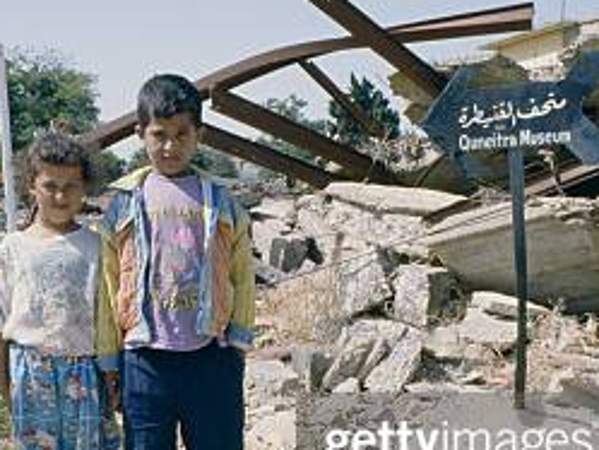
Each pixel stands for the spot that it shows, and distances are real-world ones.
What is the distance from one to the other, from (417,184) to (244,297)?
16.9 ft

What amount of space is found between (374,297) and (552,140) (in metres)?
1.94

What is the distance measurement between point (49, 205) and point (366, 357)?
2.50 m

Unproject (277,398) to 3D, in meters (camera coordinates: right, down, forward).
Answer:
(-0.11, 0.91, 5.45)

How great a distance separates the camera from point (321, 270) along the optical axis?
24.2 feet

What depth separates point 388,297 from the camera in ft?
21.0

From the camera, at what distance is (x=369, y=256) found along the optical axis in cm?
662

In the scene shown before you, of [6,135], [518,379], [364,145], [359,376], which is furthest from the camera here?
[364,145]

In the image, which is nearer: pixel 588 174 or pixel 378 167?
pixel 588 174

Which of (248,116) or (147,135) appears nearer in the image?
(147,135)

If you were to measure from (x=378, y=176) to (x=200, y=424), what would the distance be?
5.19 metres

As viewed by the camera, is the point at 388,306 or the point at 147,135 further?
the point at 388,306

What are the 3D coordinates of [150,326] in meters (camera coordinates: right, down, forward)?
(-0.48, 0.32, 3.32)

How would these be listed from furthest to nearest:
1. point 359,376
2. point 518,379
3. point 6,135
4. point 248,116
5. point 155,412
point 248,116
point 6,135
point 359,376
point 518,379
point 155,412

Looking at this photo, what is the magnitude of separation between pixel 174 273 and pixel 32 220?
0.65 metres

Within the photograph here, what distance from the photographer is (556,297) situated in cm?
608

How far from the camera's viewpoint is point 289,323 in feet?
22.5

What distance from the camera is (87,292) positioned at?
340 centimetres

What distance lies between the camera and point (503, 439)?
14.8 feet

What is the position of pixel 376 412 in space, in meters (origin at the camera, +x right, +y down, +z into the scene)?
(0.36, 0.89, 4.96)

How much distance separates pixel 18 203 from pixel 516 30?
3.70m

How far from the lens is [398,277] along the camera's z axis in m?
6.41

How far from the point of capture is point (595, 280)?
5999 mm
